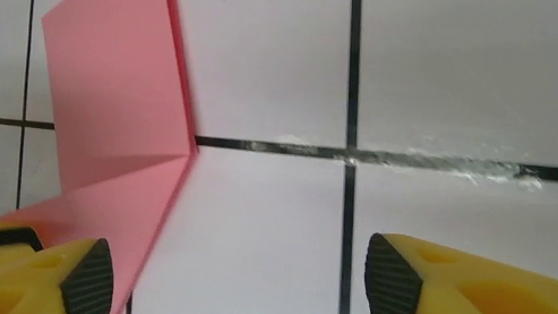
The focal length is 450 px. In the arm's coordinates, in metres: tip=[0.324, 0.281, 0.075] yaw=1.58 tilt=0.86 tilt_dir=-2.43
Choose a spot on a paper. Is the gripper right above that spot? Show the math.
Paper: at (118, 92)
Going straight down, the gripper lands at: (355, 225)
Offset right in the picture ≈ -0.113 m
Offset up in the picture ≈ 0.054 m
Picture right, in the arm's axes = (cos(yaw), sin(yaw)) = (cos(1.58), sin(1.58)) = (-0.009, 1.000)
Picture up, in the arm's axes = (-sin(yaw), cos(yaw)) = (-1.000, -0.009)
Move = offset right · picture right + offset up · picture up = -0.113 · (-0.009, 1.000) + 0.054 · (-1.000, -0.009) = (-0.053, -0.113) m
New position = tip + move = (0.324, 0.281) + (-0.053, -0.113) = (0.271, 0.168) m
Distance to move = √((-0.053)² + (-0.113)²) = 0.125 m
Lined up (within 0.02 m)? 0.125 ≥ 0.02, so no
